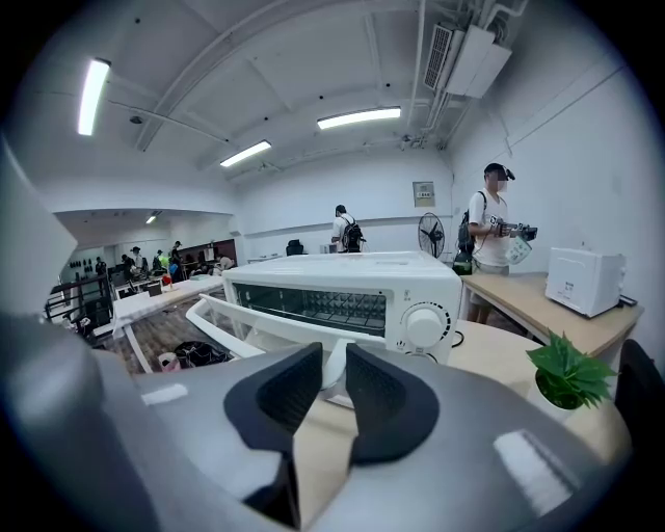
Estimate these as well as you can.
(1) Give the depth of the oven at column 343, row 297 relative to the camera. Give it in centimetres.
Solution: Around 48.9 centimetres.
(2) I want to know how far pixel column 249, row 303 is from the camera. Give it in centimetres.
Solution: Depth: 36.4 centimetres.
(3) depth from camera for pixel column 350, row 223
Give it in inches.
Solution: The camera is 101.1 inches from pixel column 350, row 223.
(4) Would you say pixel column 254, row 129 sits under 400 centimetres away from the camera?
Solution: Yes
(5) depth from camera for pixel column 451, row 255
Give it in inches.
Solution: Looks like 121.6 inches.
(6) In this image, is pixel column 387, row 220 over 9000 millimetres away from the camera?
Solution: No
